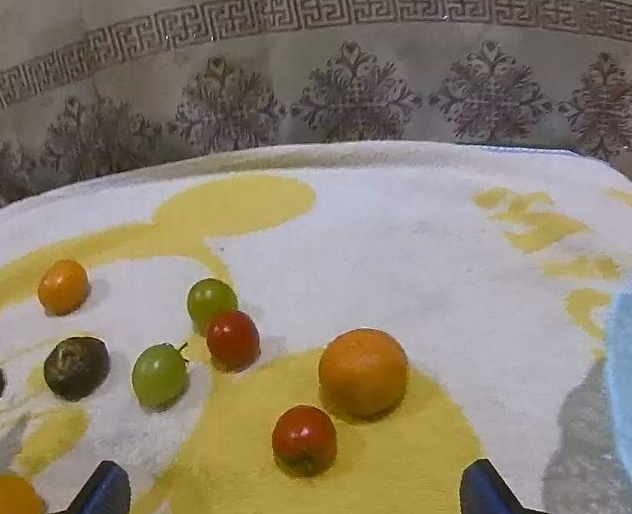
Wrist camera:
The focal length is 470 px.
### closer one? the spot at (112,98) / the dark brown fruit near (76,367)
the dark brown fruit near (76,367)

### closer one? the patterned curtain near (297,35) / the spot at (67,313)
the spot at (67,313)

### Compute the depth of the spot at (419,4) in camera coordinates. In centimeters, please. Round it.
45 cm

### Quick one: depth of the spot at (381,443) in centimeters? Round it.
19 cm

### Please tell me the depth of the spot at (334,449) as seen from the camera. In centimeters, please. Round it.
18 cm

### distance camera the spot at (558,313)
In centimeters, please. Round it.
24 cm

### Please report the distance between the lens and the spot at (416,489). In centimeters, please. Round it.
16 cm

